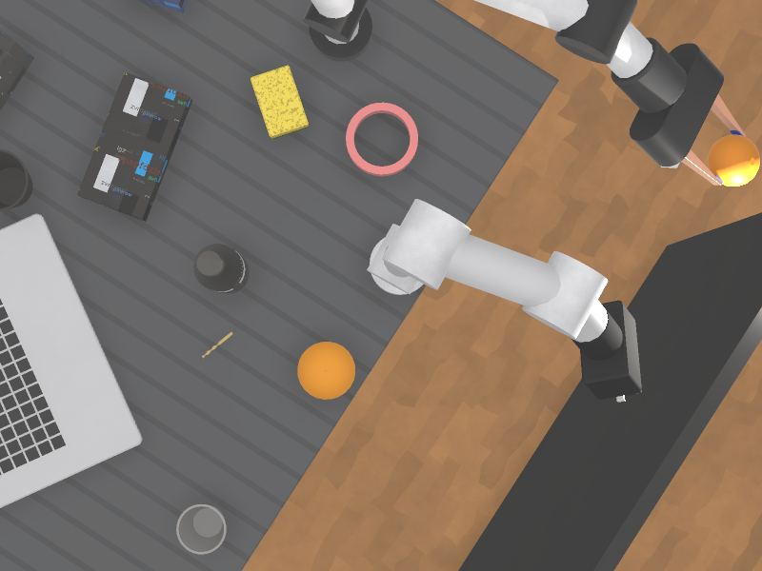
[request] Depth estimate for the bottle seen at (221, 268), please.
a: 19 feet
b: 6 feet
c: 4 feet
d: 11 feet
[reply] b
[request] How far does the cup seen at (201, 528) lie from the point of view of this shot? Round it.
[reply] 7 feet.
[request] Give me the range from the camera to the spot at pixel (246, 352).
a: 1 foot
b: 4 feet
c: 7 feet
d: 2 feet
[reply] c
[request] distance from camera to the box seen at (135, 147)?
a: 15 feet
b: 10 feet
c: 7 feet
[reply] c
